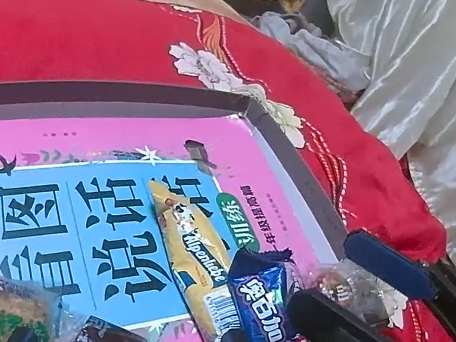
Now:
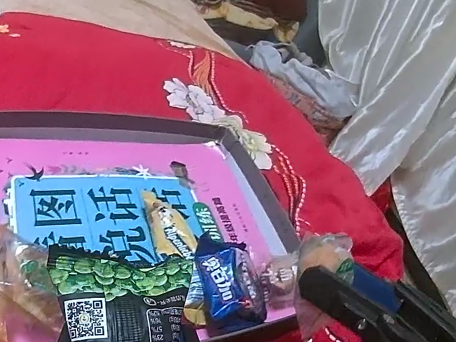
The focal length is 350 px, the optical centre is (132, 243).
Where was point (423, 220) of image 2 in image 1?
[441, 198]
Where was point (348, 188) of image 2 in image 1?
[387, 169]
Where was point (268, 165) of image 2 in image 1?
[301, 142]
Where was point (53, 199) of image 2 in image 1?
[28, 198]
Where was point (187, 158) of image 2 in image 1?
[205, 136]
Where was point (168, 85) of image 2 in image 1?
[175, 50]
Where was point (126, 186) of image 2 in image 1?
[128, 174]
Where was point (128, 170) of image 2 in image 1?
[130, 154]
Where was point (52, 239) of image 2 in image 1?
[26, 258]
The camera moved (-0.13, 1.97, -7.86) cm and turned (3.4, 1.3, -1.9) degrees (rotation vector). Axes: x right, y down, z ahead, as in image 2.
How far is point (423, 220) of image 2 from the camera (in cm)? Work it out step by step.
Match in image 1: (441, 198)
Lens distortion: too large to triangulate
Estimated depth ≈ 113.7 cm
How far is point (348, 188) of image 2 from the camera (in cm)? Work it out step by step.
Match in image 1: (387, 169)
Lens distortion: too large to triangulate
Estimated depth ≈ 42.5 cm
